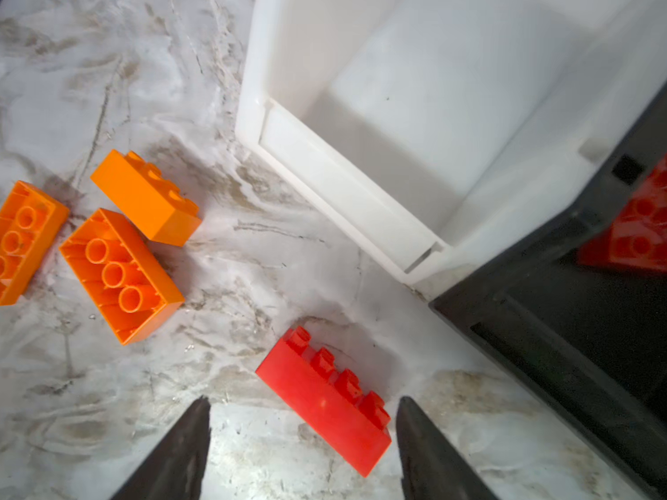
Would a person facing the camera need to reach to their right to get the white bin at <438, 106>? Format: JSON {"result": "no"}
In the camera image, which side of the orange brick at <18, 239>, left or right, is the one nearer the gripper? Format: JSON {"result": "right"}
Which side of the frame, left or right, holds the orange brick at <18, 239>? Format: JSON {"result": "left"}
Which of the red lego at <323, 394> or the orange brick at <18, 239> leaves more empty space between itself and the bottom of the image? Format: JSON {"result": "the orange brick"}
